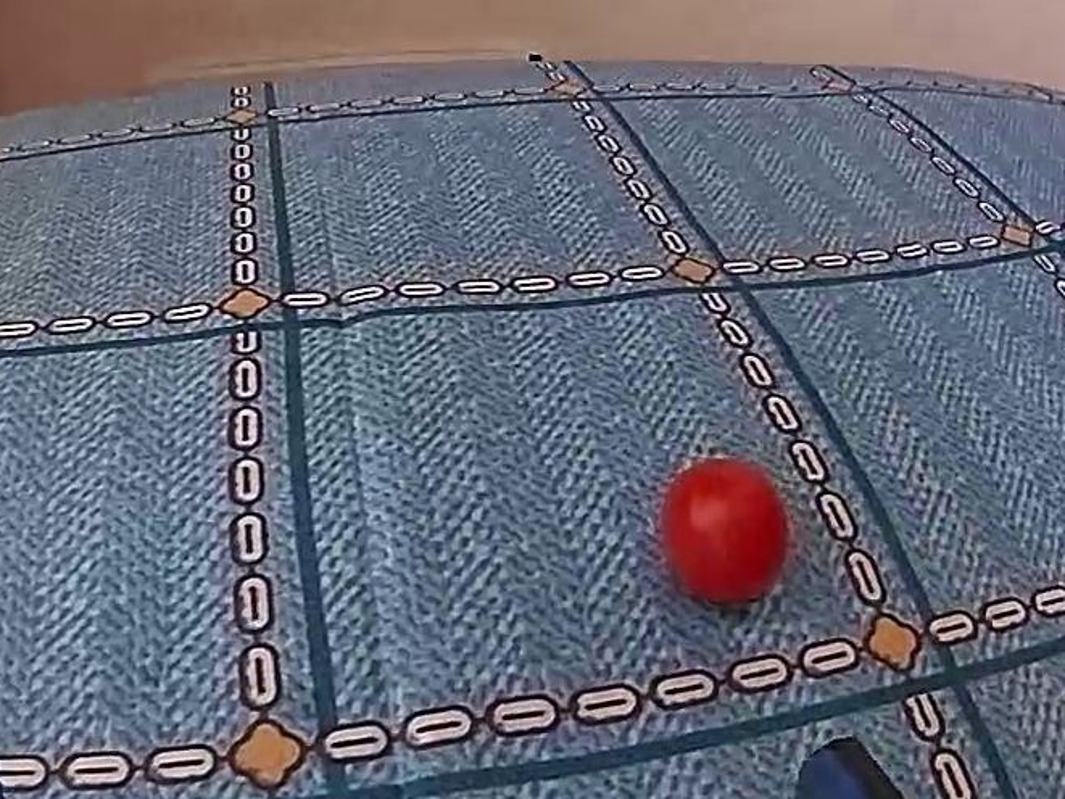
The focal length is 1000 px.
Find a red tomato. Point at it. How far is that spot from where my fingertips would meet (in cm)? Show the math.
Where the fingertips would meet: pixel (388, 737), depth ≈ 13.1 cm
Red tomato: pixel (719, 514), depth ≈ 17.7 cm
Forward = object depth − fingertip depth = 17.7 − 13.1 = 4.6 cm
Right of the fingertips ≈ 6.1 cm
Down from the fingertips ≈ -2.8 cm
Total distance = √(forward² + right² + down²) = √(4.6² + 6.1² + (-2.8)²) = 8.1 cm
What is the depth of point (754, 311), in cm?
25.3
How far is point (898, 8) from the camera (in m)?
0.897
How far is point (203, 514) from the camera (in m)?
0.207
